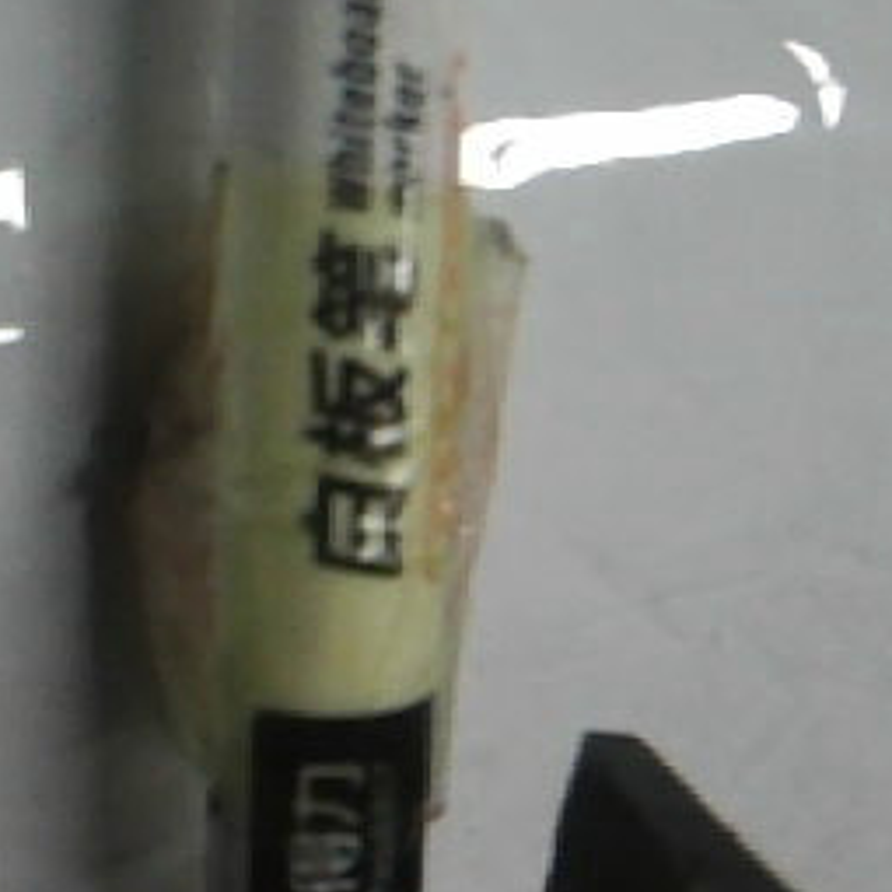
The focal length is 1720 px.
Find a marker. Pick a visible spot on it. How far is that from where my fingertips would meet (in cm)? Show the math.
Where the fingertips would meet: pixel (258, 850), depth ≈ 11.6 cm
Marker: pixel (344, 411), depth ≈ 10.8 cm
Ahead = object depth − fingertip depth = 10.8 − 11.6 = -0.8 cm
Right of the fingertips ≈ 0.5 cm
Down from the fingertips ≈ -3.0 cm
Total distance = √(ahead² + right² + down²) = √((-0.8)² + 0.5² + (-3.0)²) = 3.1 cm
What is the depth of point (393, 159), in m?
0.106
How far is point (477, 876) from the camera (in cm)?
15.1
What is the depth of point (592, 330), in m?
0.147
